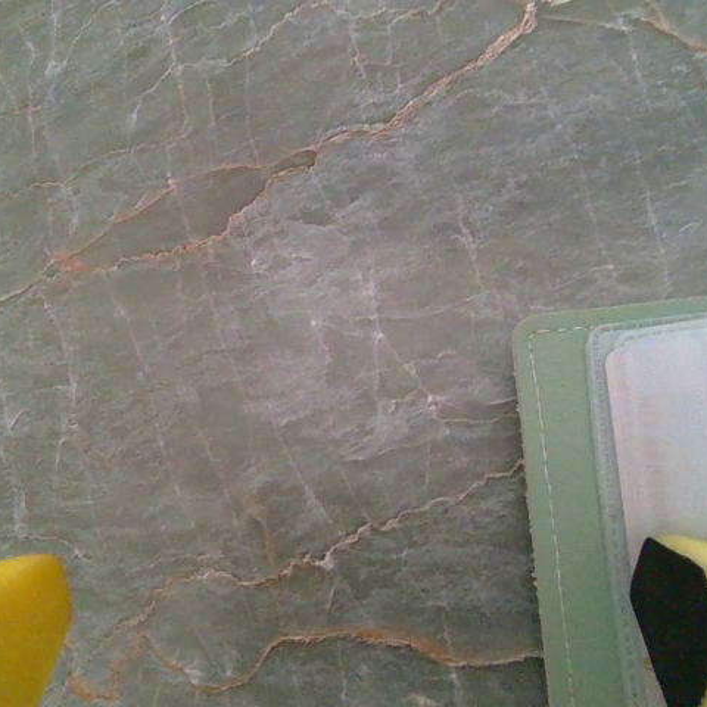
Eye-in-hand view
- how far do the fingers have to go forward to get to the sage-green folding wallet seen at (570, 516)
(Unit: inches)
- ~0.5in
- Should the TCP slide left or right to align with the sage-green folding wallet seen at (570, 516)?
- right
